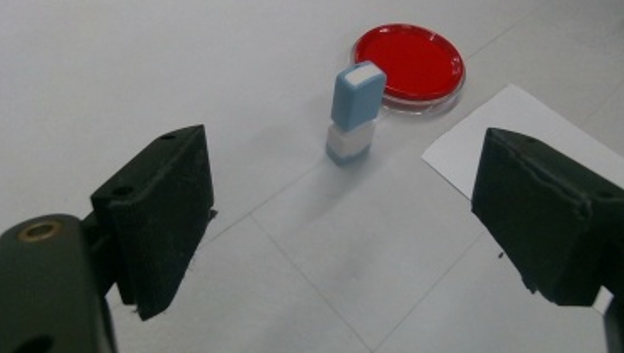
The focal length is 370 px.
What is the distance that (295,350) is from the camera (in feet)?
0.522

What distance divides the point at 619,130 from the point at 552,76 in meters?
0.059

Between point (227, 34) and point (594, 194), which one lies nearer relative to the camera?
point (594, 194)

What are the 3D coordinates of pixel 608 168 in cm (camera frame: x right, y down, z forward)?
(18.7, -0.5, 22.5)

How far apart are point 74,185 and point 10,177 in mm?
35

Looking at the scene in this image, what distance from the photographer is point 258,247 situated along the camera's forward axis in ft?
0.606

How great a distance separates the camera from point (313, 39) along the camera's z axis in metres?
0.278

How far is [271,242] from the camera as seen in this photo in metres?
0.187

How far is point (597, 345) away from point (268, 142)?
199 mm

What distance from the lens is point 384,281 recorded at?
179 millimetres

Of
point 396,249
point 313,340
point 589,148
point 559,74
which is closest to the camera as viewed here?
point 313,340

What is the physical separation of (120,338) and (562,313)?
208mm

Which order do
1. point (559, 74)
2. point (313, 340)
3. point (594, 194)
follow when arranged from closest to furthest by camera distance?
1. point (594, 194)
2. point (313, 340)
3. point (559, 74)

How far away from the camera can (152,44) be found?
0.265m

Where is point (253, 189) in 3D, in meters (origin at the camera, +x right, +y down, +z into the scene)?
(-0.033, 0.007, 0.204)

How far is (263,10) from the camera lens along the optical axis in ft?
0.966

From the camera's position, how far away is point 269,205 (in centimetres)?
19.8

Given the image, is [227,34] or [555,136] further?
[227,34]

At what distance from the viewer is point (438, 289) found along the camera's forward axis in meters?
0.178

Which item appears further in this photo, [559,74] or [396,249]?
[559,74]

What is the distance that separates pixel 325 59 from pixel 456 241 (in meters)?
0.156

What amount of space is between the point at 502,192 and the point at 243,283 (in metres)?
0.125

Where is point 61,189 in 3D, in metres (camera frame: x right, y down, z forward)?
(-0.134, 0.007, 0.197)
